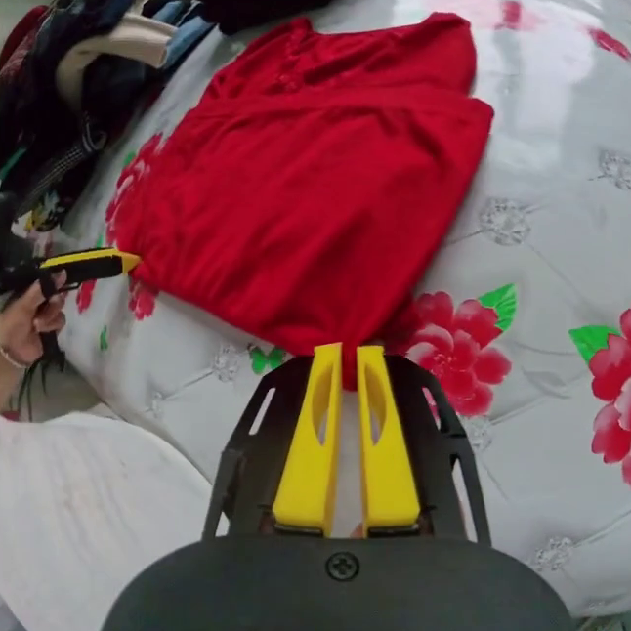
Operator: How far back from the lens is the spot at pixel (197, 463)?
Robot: approximately 22.4 cm
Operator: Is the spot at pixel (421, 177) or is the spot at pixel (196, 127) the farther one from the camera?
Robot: the spot at pixel (196, 127)
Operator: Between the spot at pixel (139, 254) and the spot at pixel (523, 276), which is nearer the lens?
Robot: the spot at pixel (523, 276)
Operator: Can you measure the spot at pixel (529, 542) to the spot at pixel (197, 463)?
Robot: approximately 28.3 cm
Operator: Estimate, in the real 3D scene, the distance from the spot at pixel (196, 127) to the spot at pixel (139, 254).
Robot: approximately 16.7 cm
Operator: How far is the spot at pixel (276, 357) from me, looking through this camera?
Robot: approximately 20.2 cm
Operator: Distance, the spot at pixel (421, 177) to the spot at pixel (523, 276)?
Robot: approximately 9.0 cm
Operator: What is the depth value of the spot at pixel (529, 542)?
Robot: approximately 10.2 cm
